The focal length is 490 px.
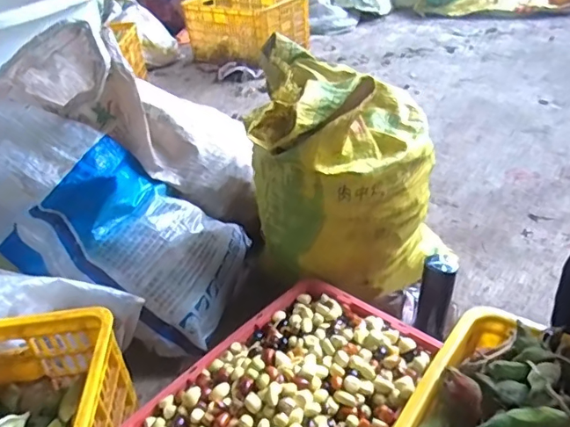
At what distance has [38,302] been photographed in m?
0.888

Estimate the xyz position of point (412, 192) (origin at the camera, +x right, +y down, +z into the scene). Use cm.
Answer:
(26.0, -4.2, 100.2)

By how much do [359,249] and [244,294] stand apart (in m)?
0.364

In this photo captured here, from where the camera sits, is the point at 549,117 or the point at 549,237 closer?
the point at 549,237

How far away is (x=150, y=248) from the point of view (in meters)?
1.002

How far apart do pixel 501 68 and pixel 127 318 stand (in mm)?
2215

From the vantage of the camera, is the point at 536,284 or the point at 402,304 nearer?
the point at 402,304

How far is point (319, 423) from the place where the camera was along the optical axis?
743 millimetres

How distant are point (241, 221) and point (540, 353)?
2.648 ft

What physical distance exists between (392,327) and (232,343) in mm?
304

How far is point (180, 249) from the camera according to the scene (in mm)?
1018

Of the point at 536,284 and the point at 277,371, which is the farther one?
the point at 536,284

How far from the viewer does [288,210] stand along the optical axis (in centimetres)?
103.7

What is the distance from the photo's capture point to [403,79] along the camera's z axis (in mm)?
2422

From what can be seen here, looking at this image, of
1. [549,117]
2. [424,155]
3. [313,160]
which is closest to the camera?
[313,160]

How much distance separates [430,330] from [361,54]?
211.0 cm

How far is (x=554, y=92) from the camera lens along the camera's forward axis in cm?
212.9

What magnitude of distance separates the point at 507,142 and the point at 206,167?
1206mm

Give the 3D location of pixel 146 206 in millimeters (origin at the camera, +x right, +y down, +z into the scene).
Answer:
(-296, -14, 1042)

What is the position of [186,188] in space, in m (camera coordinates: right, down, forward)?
(-0.232, -0.059, 1.153)

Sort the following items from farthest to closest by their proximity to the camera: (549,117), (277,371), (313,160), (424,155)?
(549,117) → (424,155) → (313,160) → (277,371)

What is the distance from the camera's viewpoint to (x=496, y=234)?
1388mm

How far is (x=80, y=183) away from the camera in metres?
0.974
